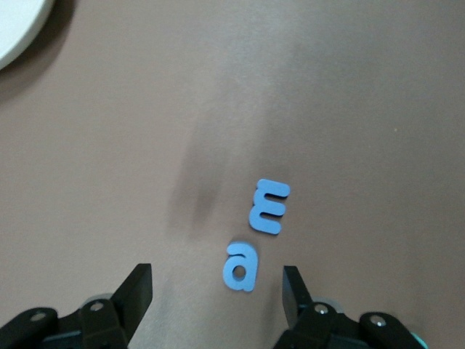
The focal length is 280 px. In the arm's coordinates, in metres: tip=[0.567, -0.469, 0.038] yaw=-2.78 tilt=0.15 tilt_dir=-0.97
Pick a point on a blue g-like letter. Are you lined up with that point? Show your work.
Blue g-like letter: at (243, 254)
Spot straight below the gripper: (222, 267)
Offset right in the image ≈ 0.016 m
Offset up in the image ≈ 0.010 m
Image right, in the arm's axes = (cos(yaw), sin(yaw)) = (cos(-2.78), sin(-2.78)) = (-0.935, -0.354)
Image up, in the arm's axes = (-sin(yaw), cos(yaw)) = (0.354, -0.935)
Move = offset right × image right + offset up × image up = 0.016 × (-0.935, -0.354) + 0.010 × (0.354, -0.935) = (-0.011, -0.015) m
Target = tip + move = (0.567, -0.469) + (-0.011, -0.015) = (0.556, -0.484) m
Distance to move = √((-0.011)² + (-0.015)²) = 0.019 m
Lined up (within 0.02 m)? 0.019 < 0.02, so yes
